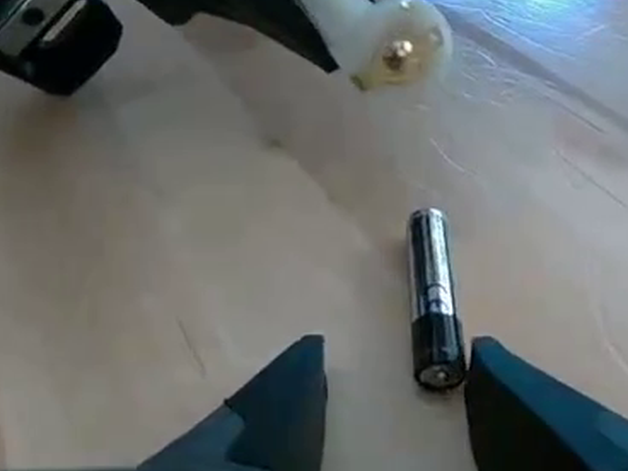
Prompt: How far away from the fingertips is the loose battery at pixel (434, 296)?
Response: 14 mm.

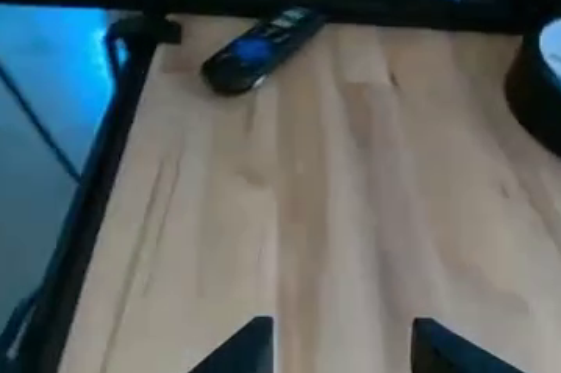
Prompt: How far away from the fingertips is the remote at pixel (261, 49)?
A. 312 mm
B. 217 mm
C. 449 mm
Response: A

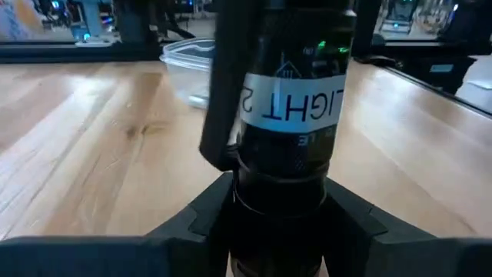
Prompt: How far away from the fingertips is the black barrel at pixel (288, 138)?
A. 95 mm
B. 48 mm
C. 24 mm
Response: B

